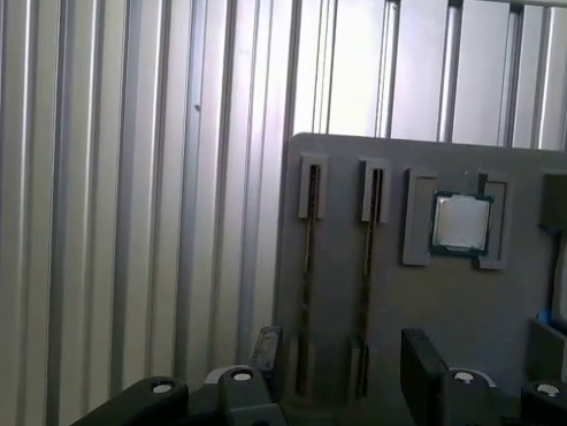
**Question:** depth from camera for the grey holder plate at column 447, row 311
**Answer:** It's roughly 0.28 m from the lens.

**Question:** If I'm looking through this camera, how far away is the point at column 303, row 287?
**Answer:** Close to 0.28 m.

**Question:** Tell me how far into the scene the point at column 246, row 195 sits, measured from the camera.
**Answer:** Approximately 0.29 m.

